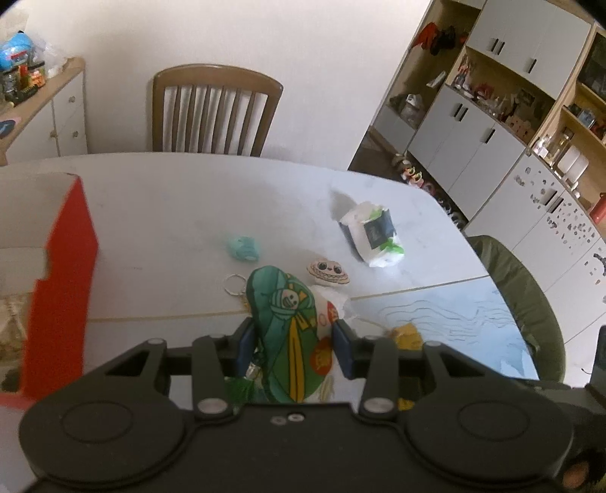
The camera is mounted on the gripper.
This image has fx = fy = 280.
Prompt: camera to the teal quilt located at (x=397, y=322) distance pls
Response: I can't see the teal quilt here.

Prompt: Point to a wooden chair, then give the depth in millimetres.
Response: (x=215, y=110), 843 millimeters

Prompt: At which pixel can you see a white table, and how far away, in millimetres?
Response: (x=170, y=212), 334 millimeters

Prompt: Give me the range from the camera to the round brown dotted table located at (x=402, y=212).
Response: No round brown dotted table in view, so I can't say.

